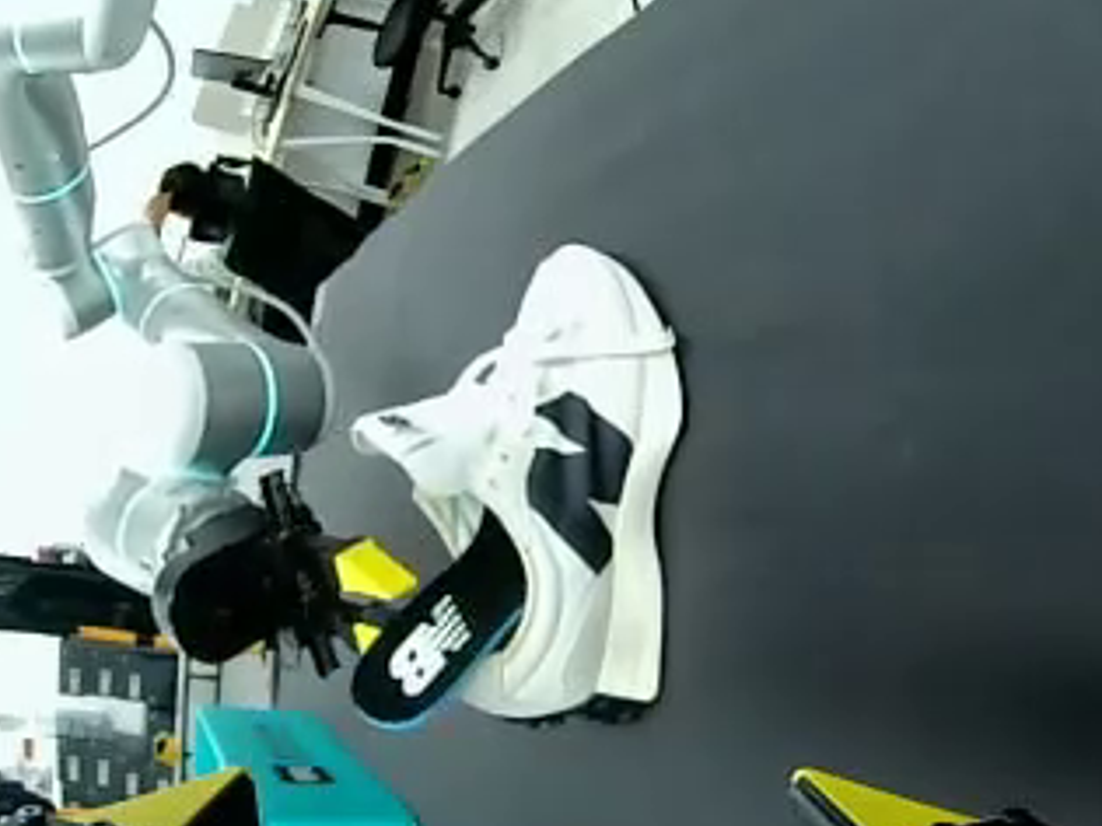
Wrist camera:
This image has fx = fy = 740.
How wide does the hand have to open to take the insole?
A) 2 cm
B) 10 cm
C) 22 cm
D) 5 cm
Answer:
D
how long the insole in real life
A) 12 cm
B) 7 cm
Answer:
A
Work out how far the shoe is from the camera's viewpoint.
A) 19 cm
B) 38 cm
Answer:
B
